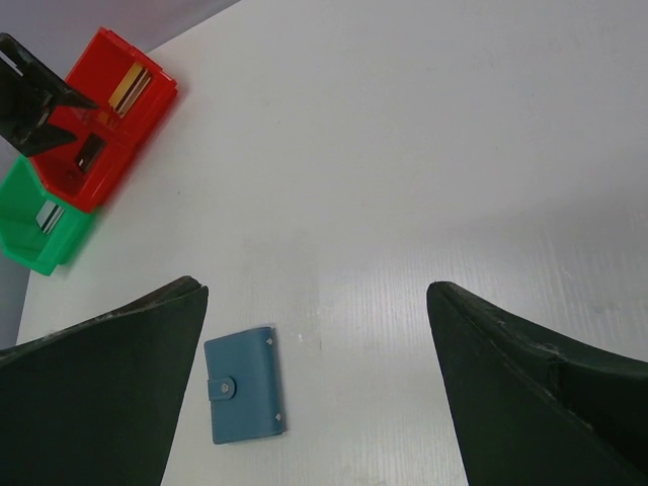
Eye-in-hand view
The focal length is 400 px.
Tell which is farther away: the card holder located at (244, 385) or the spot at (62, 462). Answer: The card holder located at (244, 385)
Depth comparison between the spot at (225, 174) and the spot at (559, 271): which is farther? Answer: The spot at (225, 174)
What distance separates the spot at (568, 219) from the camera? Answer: About 12.3 inches
